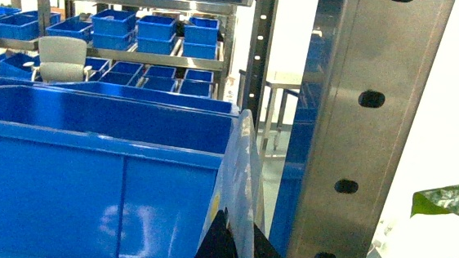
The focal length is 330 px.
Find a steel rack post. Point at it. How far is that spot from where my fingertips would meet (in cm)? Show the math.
Where the fingertips would meet: pixel (233, 217), depth ≈ 10.1 cm
Steel rack post: pixel (362, 129), depth ≈ 16.8 cm
Forward = object depth − fingertip depth = 16.8 − 10.1 = 6.7 cm
Right of the fingertips ≈ 7.3 cm
Down from the fingertips ≈ -3.0 cm
Distance = √(forward² + right² + down²) = √(6.7² + 7.3² + (-3.0)²) = 10.4 cm
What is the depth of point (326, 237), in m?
0.19
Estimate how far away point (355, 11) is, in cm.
15.0
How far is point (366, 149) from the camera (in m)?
0.17
